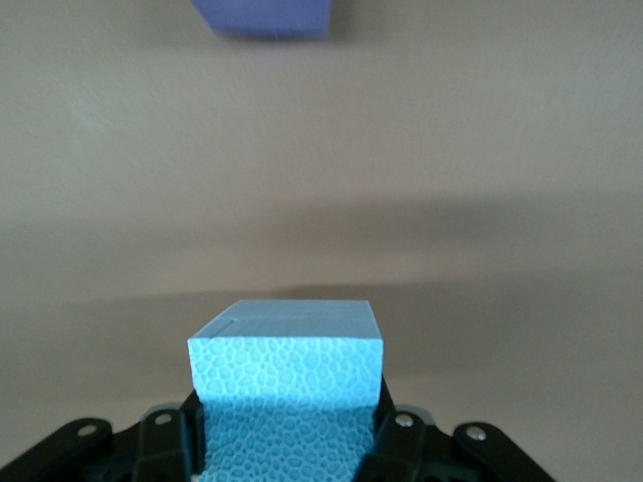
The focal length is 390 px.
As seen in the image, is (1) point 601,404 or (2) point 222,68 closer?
(2) point 222,68

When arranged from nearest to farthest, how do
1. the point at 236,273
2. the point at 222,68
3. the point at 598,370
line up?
the point at 222,68, the point at 236,273, the point at 598,370

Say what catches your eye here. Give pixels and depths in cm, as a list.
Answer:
- blue block (286, 367): 12.5 cm
- purple block (266, 16): 17.2 cm

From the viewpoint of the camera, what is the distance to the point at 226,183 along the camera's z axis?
0.712ft

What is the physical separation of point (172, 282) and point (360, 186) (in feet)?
0.402

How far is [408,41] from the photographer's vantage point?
0.681ft

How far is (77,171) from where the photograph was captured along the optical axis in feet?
0.693

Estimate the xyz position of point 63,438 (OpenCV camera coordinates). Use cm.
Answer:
(-7.0, 5.2, 10.3)

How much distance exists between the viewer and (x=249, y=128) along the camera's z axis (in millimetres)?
212

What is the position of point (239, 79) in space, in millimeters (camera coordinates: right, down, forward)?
(-45, -87, 207)

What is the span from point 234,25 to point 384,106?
86 mm

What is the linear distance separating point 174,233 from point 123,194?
1.37 inches

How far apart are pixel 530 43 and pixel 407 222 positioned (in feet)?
0.388

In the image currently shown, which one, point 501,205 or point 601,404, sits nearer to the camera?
point 501,205

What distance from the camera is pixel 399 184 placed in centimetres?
22.3

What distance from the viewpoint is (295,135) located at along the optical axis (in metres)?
0.214

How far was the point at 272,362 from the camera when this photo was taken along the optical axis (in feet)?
0.410

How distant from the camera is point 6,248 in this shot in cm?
21.7
